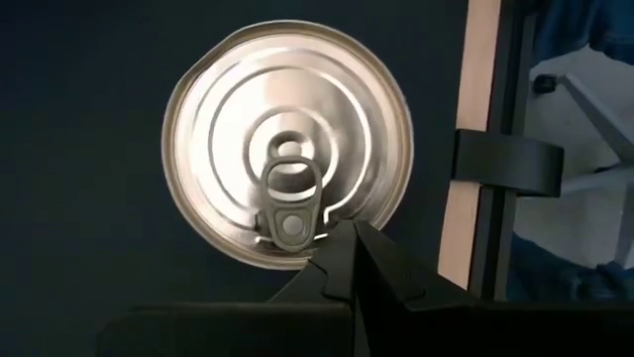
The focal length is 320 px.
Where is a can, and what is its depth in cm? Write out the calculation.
Location: (289, 92)
Edges: (174, 196), (396, 85)
Apparent size = √((396 - 174)² + (196 - 85)²) = 248 px
True size ≈ 8.9 cm
Distance from the camera = focal length × true size / apparent size = 320 × 8.9 / 248 = 11.5 cm
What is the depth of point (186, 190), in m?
0.112
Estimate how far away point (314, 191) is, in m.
0.117
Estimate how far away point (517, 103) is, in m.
0.172
